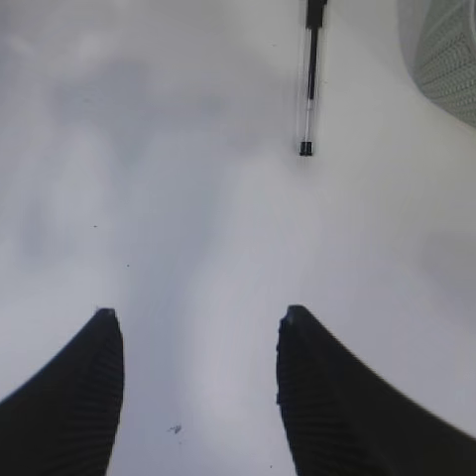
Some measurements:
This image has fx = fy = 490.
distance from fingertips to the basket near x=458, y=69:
0.215 metres
